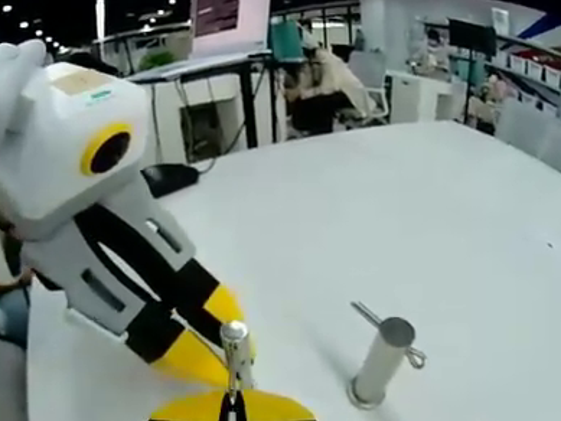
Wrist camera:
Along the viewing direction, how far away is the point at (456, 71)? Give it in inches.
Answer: 140.7
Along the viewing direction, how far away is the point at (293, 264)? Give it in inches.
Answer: 10.9
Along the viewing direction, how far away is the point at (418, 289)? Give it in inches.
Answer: 9.7
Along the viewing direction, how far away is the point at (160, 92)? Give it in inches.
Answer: 66.1
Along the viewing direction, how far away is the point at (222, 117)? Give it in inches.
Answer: 85.4
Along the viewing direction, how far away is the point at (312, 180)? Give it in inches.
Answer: 17.3
